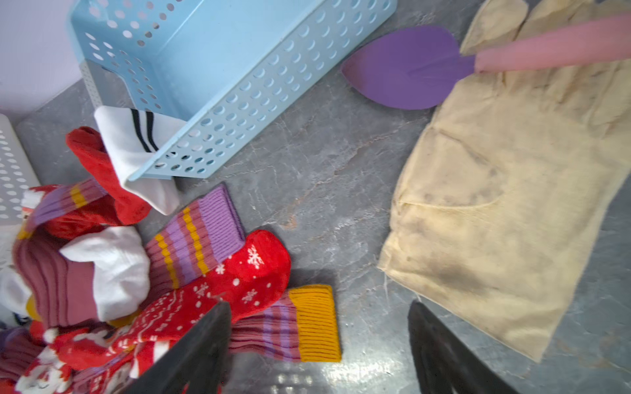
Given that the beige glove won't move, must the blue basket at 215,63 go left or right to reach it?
right

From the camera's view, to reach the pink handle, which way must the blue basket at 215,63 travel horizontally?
right

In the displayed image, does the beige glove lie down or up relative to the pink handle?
down

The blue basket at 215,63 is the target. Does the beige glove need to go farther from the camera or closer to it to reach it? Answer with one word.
farther

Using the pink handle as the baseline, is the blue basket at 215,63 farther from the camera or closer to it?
farther

